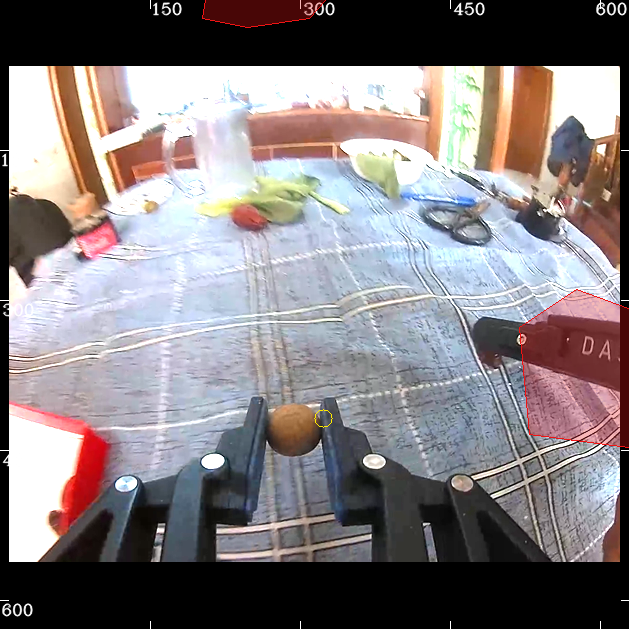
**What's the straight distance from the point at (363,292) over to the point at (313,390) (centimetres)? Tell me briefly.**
That's roughly 9.1 cm.

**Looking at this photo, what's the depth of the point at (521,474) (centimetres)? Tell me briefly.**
11.9 cm or so.

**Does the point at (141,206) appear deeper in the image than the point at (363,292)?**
yes

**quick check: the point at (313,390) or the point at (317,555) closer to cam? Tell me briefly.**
Going with the point at (317,555).

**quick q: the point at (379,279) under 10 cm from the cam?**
no

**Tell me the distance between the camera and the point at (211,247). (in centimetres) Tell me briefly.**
Close to 28.5 cm.

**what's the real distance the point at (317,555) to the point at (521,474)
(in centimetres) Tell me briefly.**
About 12.3 cm apart.

